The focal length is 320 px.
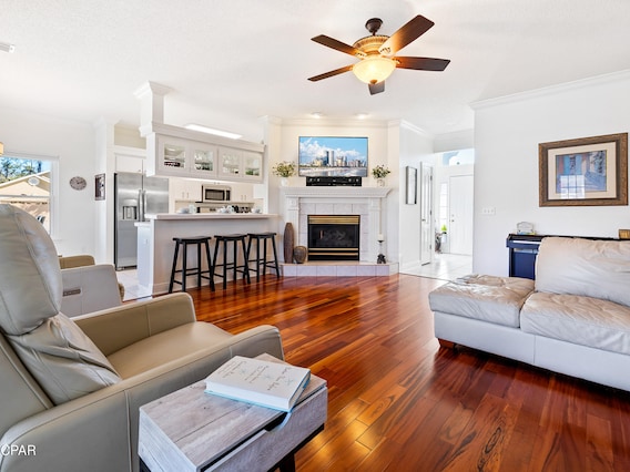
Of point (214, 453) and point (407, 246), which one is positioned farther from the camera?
point (407, 246)

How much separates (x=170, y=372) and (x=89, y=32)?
135 inches

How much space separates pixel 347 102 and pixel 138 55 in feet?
9.27

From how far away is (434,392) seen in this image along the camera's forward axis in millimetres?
1996

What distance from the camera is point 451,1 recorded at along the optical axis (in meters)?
2.55

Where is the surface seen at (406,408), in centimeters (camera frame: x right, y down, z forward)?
(51, 97, 183)

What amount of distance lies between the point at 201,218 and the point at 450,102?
4.14m

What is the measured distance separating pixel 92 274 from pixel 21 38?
2432 millimetres

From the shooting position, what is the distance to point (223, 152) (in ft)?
17.6

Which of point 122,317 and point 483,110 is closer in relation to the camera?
point 122,317

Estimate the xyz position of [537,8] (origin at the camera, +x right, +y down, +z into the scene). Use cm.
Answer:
(179, -184, 264)

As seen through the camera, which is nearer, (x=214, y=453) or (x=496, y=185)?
(x=214, y=453)

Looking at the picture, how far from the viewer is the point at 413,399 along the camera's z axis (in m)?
1.92

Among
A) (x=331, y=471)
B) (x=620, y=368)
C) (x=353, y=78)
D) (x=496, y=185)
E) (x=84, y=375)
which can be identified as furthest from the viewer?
(x=496, y=185)

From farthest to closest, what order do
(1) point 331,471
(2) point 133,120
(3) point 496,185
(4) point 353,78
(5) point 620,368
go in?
(2) point 133,120 → (3) point 496,185 → (4) point 353,78 → (5) point 620,368 → (1) point 331,471

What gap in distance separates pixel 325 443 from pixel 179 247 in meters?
3.67

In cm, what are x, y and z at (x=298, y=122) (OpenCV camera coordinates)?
(-30, -206, 587)

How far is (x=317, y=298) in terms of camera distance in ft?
13.6

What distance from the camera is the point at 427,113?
5442 mm

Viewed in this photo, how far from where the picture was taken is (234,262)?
16.1 feet

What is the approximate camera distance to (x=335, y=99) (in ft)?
15.7

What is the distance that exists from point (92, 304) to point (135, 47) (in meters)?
2.51

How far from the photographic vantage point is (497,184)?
4.75m
